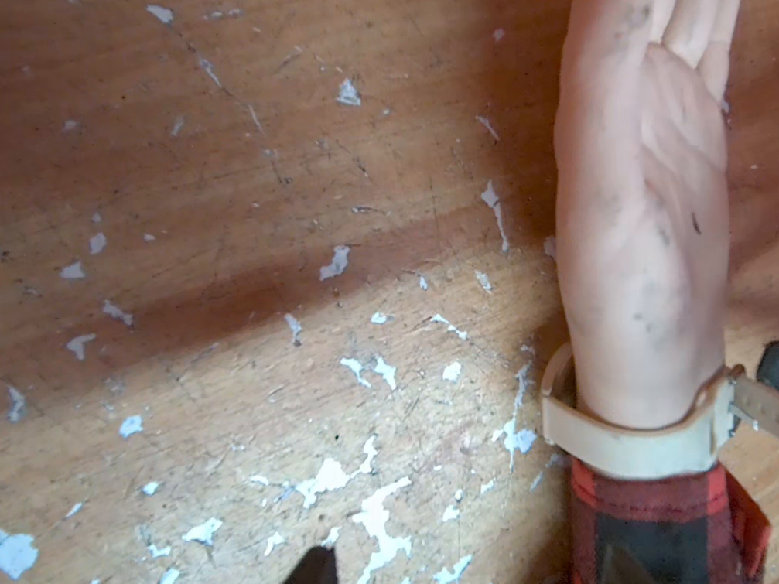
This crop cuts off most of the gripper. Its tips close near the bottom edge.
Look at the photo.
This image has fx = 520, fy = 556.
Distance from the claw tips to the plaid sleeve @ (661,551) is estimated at 9.6 cm.
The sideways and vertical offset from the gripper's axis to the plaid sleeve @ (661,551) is 6.1 cm to the right and 5.7 cm down.
